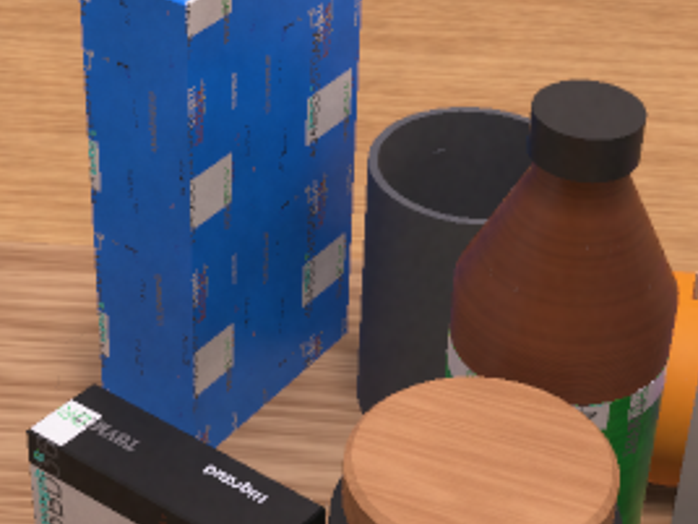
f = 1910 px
The surface at (449,389) and the box at (225,144) sit about 14 cm from each other.
The surface at (610,58) and the surface at (264,522) sit about 174 cm from each other.
From the lens, the surface at (449,389) is about 49 cm away.
Seen from the camera, the box at (225,144) lies at a depth of 59 cm.
